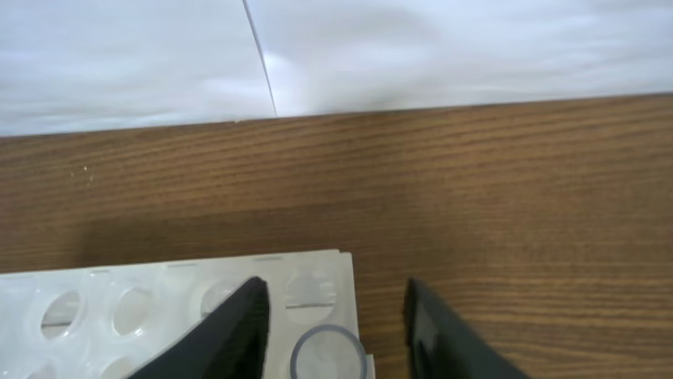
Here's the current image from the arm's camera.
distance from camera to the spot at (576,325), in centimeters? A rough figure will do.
around 19 centimeters
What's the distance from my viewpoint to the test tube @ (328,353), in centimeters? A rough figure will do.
around 11 centimeters
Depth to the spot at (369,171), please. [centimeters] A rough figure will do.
around 25 centimeters
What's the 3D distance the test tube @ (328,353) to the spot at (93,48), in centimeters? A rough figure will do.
around 23 centimeters
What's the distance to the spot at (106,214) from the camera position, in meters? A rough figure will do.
around 0.24 meters
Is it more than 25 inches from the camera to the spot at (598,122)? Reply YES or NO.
NO
